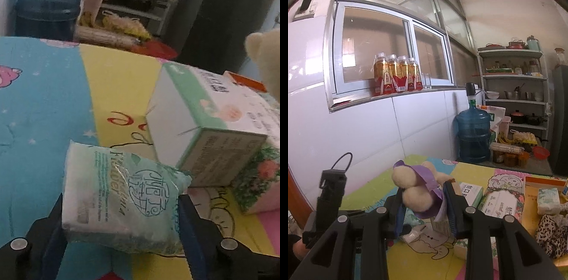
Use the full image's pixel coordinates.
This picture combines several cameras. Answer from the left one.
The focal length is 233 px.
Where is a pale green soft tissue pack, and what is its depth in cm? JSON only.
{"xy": [122, 196], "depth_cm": 10.5}
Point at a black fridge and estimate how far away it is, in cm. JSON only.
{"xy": [225, 3], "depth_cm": 156.2}
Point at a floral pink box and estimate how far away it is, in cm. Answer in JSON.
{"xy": [274, 179], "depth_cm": 14.8}
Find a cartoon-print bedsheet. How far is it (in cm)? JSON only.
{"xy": [0, 123], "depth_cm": 17.8}
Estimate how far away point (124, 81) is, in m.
0.282
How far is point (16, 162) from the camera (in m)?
0.156
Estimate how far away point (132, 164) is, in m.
0.116
